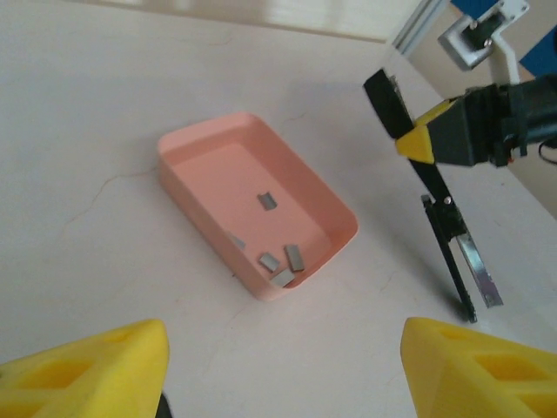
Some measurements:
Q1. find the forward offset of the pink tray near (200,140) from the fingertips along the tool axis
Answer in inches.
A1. Close to 10.8in.

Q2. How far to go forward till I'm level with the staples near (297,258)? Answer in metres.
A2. 0.211m more.

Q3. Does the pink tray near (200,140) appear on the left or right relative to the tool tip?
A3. Should be left.

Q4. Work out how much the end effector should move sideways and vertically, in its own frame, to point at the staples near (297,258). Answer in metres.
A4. Shift 0.015m right and 0.116m down.

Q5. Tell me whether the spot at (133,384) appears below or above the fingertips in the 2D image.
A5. The spot at (133,384) appears below the fingertips in the 2D image.

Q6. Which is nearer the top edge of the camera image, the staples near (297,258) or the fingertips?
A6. The staples near (297,258) is nearer the top of the camera image than the fingertips.

